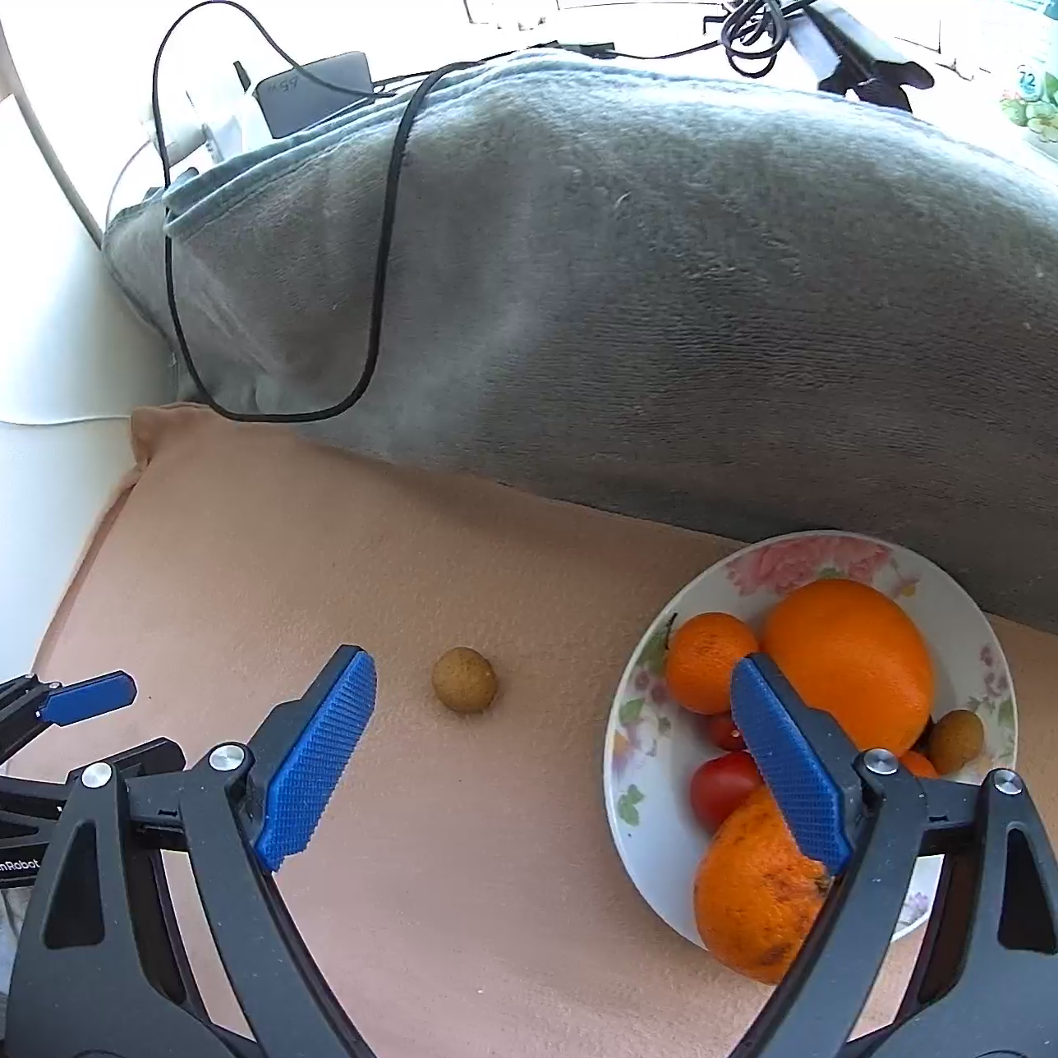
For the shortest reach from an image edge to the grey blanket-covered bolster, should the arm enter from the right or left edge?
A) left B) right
B

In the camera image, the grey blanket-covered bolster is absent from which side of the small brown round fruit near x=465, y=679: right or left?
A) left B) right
A

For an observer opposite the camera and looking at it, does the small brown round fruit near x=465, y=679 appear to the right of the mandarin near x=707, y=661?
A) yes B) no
A

